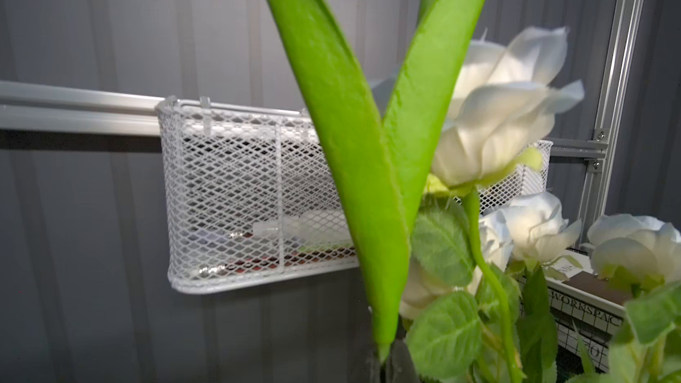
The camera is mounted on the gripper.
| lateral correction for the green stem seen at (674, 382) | right |
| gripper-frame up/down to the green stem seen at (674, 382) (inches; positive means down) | 1.2 |
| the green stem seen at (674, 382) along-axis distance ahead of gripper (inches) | 0.4 |
